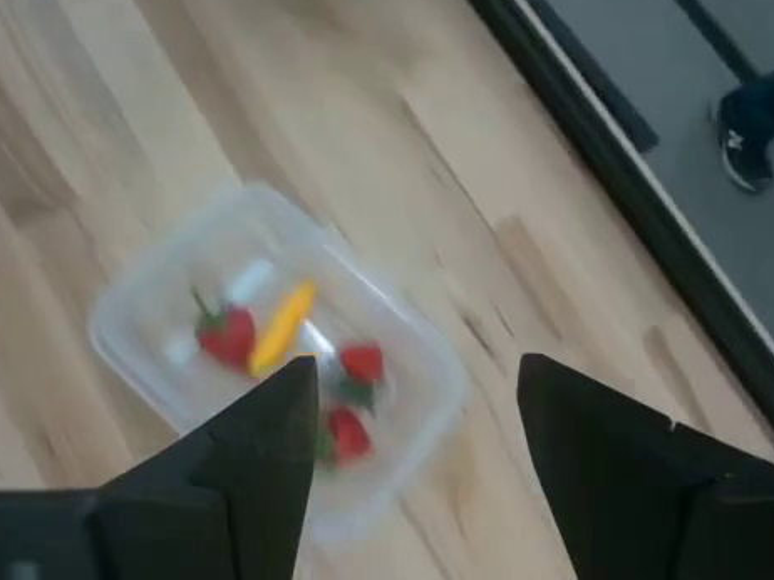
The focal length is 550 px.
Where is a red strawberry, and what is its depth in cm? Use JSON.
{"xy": [223, 329], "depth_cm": 29.8}
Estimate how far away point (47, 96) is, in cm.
34.4
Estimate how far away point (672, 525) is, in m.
0.060
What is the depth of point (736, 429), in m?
0.367
